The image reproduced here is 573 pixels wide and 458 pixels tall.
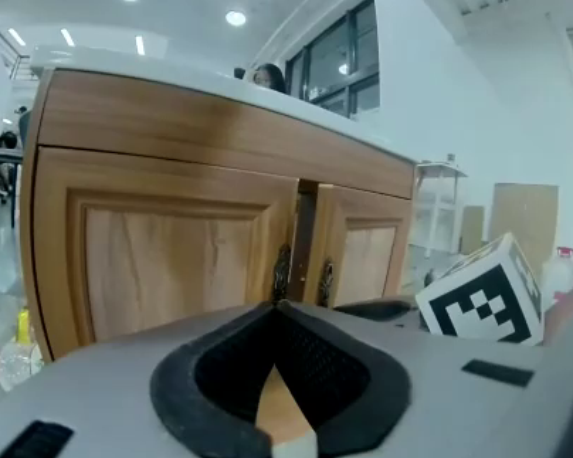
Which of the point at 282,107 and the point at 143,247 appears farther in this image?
the point at 282,107

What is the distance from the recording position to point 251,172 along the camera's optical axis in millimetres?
221

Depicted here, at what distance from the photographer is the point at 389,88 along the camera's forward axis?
8.053ft

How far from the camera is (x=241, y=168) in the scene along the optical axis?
216 millimetres

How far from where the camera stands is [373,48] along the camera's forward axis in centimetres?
293.6

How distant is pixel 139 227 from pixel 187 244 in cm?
5.1

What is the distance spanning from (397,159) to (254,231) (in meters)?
0.30

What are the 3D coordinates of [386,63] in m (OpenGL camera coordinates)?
(1.512, 2.343, -2.400)

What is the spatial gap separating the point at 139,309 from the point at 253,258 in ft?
0.45

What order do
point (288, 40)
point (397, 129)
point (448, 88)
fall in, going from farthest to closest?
point (288, 40) > point (397, 129) > point (448, 88)

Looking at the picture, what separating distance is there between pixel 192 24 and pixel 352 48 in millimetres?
4438

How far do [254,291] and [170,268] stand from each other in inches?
3.88

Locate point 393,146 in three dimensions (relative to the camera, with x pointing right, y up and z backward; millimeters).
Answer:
(189, 138, -336)

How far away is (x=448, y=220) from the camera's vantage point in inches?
72.90

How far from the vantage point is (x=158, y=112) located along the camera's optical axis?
160 millimetres

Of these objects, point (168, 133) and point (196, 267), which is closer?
point (168, 133)

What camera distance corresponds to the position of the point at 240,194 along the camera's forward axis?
0.721ft

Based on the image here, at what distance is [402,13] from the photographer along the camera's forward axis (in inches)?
78.09

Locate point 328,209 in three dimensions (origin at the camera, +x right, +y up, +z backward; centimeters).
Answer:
(5.4, 2.5, -27.1)

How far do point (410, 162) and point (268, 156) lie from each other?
31.0cm

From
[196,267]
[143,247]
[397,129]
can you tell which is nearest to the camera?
[143,247]

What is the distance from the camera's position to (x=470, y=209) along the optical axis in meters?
1.79

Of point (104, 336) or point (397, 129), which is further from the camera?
point (397, 129)
